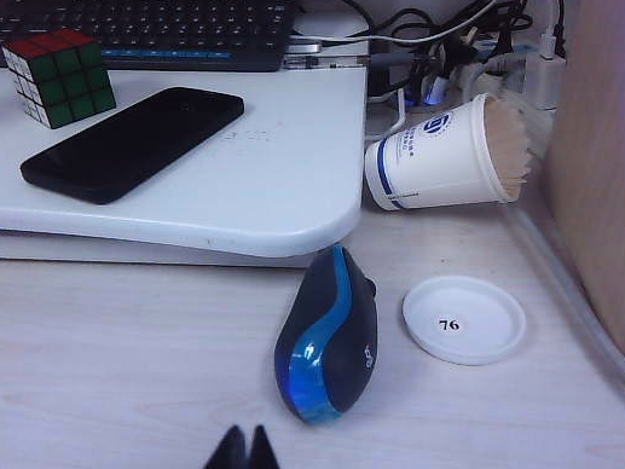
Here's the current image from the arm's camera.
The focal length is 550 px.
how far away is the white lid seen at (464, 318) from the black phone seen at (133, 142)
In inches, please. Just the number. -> 10.0
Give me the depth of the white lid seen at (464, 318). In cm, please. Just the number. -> 33.1
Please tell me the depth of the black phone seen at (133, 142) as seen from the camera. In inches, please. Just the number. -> 15.3
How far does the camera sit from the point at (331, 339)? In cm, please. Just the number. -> 25.3
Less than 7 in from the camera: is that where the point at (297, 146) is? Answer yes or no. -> No
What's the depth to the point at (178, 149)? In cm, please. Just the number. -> 38.3
